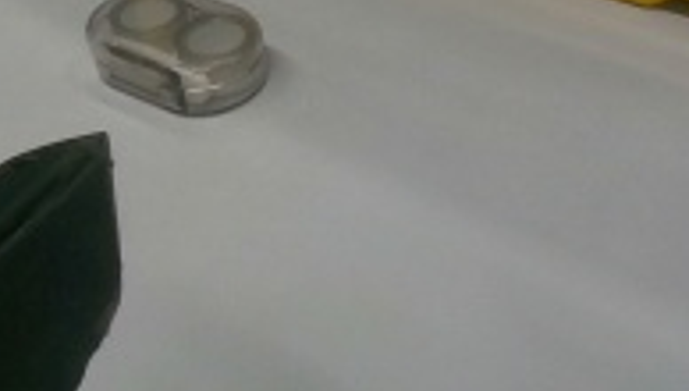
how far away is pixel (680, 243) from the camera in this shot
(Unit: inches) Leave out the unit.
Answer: 8
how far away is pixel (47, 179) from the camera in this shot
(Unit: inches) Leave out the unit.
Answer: 3
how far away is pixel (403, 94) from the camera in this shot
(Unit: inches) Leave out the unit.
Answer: 10
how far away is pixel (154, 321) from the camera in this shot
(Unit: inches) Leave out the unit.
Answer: 8
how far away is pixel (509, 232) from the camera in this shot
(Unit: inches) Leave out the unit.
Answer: 8
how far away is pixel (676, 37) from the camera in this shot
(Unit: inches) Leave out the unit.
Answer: 10
